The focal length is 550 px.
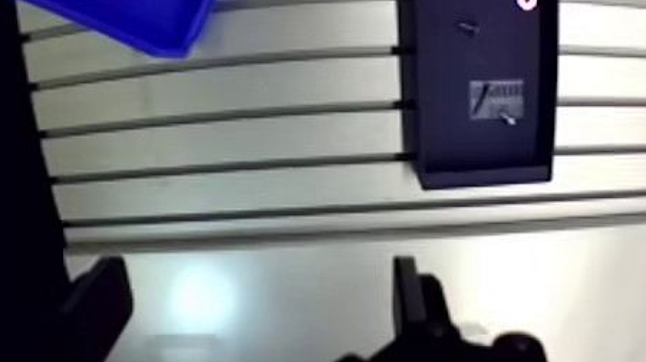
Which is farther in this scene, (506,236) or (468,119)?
(506,236)

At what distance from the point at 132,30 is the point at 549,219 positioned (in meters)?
0.43

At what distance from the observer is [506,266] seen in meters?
0.54

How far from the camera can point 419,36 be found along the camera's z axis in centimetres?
43.8

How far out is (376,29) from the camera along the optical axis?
1.524 feet

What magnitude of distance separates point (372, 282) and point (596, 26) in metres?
0.34

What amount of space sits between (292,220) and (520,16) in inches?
11.34

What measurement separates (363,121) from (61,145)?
0.30 metres

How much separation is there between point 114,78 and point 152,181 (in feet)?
0.35

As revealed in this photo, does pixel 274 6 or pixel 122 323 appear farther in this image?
pixel 274 6

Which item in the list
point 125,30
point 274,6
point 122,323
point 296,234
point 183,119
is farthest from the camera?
point 296,234

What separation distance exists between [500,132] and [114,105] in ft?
1.19

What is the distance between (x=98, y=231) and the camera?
1.794 ft

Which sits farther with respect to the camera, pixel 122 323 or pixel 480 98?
pixel 480 98

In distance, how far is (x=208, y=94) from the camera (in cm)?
48.9

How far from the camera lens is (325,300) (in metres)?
0.56

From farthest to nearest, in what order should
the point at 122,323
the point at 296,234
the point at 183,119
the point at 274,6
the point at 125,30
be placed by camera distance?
the point at 296,234, the point at 183,119, the point at 274,6, the point at 125,30, the point at 122,323

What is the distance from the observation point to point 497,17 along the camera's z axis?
1.479ft

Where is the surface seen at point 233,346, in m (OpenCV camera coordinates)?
(-0.100, 0.182, 0.583)

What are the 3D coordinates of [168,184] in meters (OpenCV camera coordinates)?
(-0.150, 0.003, 0.523)

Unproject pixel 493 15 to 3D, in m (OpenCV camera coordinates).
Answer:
(0.147, -0.146, 0.450)

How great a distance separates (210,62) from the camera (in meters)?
0.48

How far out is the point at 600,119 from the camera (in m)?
0.49
